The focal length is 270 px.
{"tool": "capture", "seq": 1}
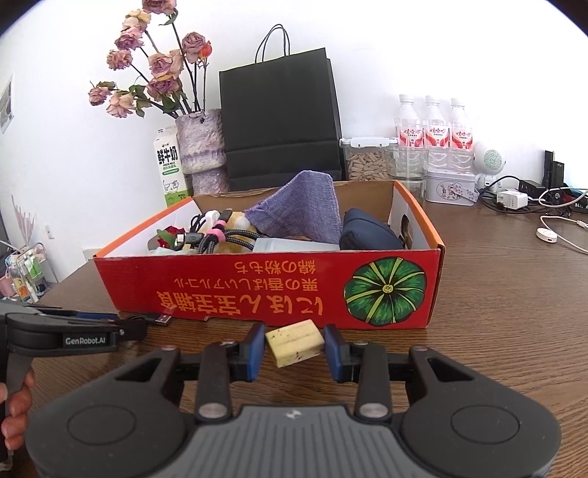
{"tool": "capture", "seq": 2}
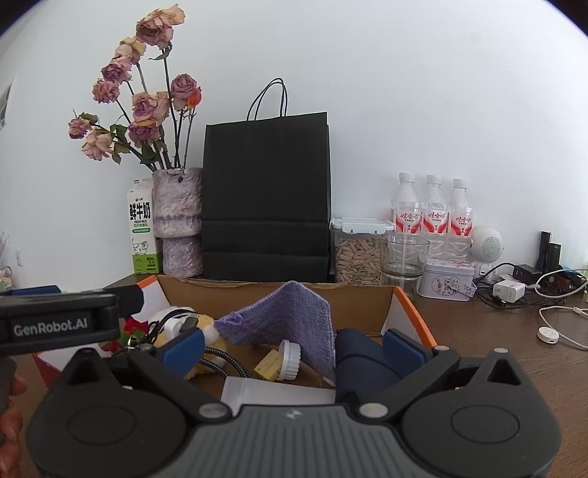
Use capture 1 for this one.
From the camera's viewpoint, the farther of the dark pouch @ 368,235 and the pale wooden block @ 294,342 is the dark pouch.
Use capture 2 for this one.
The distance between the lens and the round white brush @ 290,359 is 24.2 centimetres.
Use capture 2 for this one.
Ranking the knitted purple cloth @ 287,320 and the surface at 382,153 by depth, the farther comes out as the surface at 382,153.
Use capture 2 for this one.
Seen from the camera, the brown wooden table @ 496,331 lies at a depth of 32.3 centimetres.
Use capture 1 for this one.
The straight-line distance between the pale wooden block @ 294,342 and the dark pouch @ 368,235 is 11.9 centimetres.
